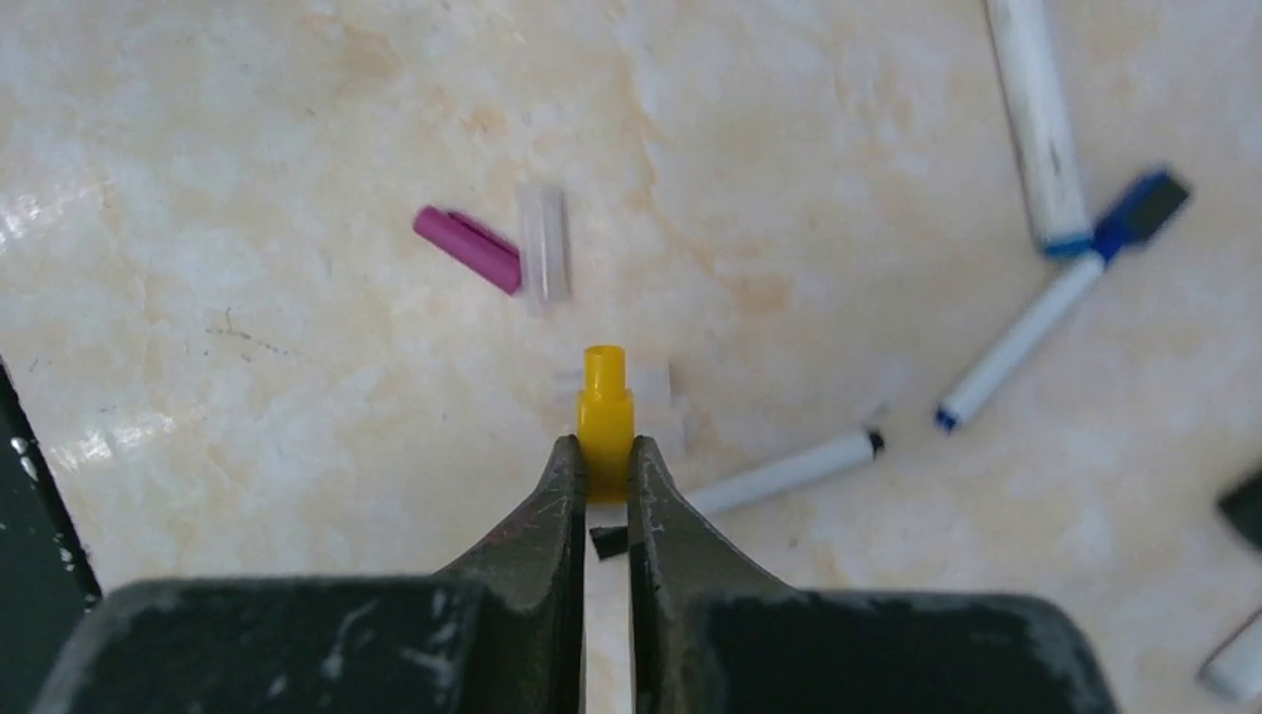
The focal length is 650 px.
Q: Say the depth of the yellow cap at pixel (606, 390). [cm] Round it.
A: 14 centimetres.
